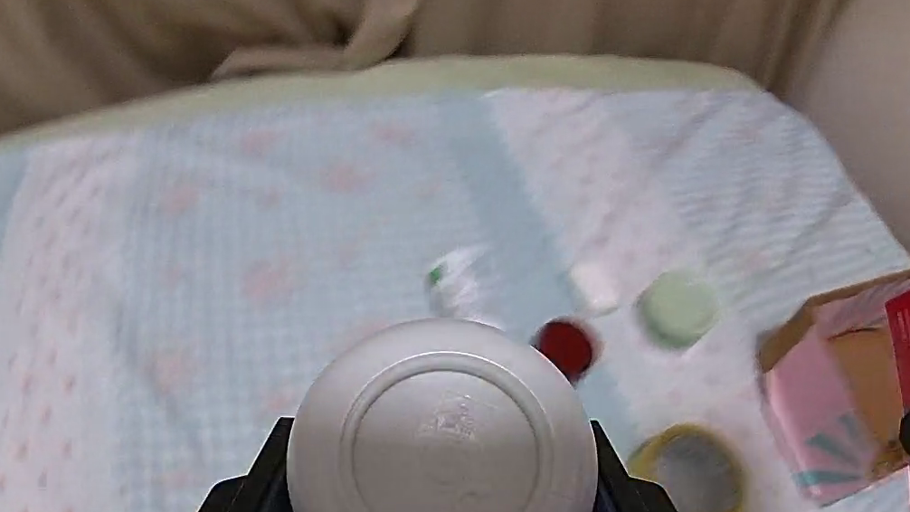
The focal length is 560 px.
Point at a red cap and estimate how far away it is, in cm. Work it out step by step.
Position in the image: (564, 346)
Edge pixels: (547, 323), (591, 367)
Span in the image = sqrt((591 - 547)**2 + (367 - 323)**2) = 62 px
Actual span ~ 5.1 cm
Depth = focal length * actual span / span in the image = 560 * 5.1 / 62 = 46.1 cm
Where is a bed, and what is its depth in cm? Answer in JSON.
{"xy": [97, 298], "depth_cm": 44.4}
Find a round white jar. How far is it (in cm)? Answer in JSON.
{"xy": [442, 468], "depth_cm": 9.2}
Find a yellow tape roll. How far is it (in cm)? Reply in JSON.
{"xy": [689, 475], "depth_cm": 39.8}
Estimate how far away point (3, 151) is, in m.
0.557
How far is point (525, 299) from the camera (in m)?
0.488
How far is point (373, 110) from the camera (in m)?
0.631
